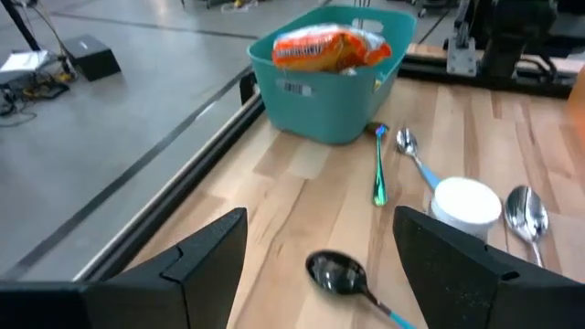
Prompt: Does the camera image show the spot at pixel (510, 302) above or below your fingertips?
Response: below

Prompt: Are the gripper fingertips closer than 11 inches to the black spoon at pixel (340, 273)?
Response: yes

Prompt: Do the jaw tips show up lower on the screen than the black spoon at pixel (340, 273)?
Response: no

